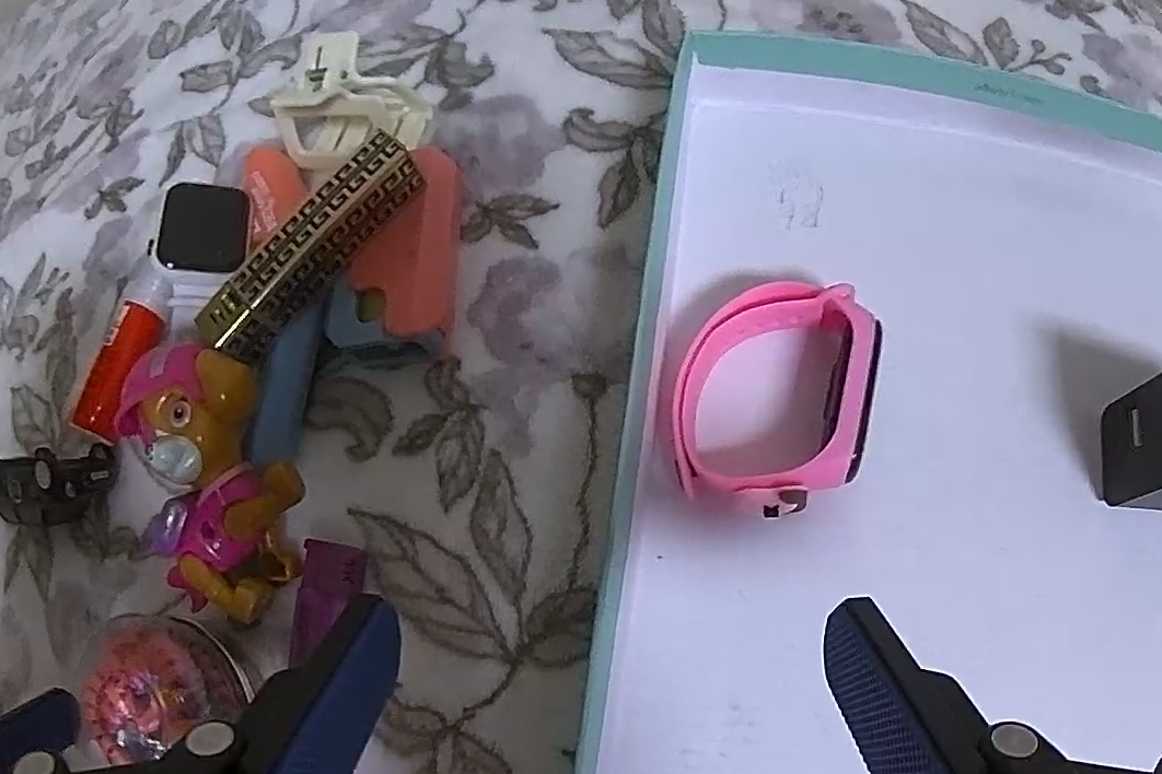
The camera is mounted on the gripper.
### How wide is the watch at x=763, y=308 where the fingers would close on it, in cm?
5.0 cm

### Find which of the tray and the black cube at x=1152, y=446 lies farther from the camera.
the tray

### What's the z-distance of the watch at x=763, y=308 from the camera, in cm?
17.2 cm

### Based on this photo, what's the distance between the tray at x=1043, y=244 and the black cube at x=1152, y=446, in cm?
8.1 cm

